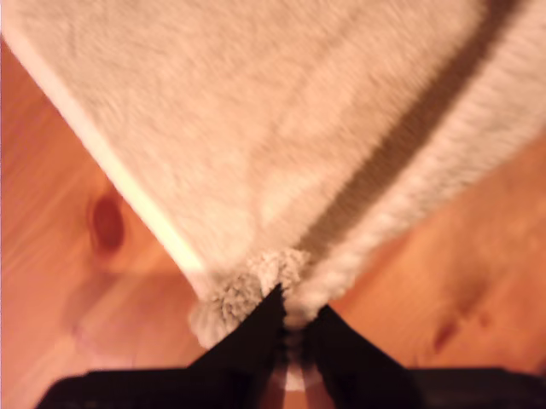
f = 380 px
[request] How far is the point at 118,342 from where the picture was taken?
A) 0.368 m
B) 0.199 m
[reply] B)
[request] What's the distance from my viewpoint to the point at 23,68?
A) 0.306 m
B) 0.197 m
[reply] B)
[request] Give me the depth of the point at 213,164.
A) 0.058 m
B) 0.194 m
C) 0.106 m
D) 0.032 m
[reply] B)
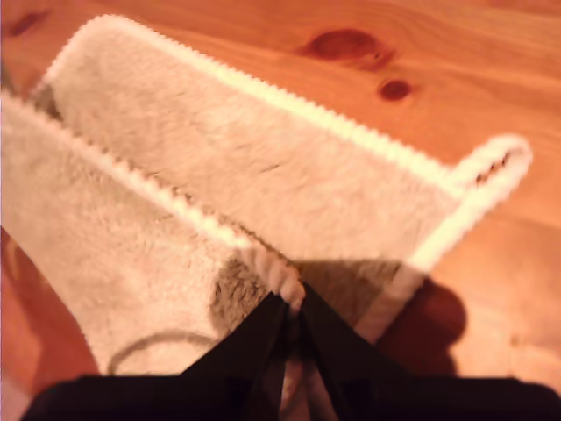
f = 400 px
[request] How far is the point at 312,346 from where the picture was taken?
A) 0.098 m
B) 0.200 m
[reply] A)
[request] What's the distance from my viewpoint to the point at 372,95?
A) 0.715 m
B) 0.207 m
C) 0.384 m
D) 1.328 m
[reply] B)
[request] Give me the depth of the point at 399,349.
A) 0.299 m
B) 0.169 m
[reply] B)
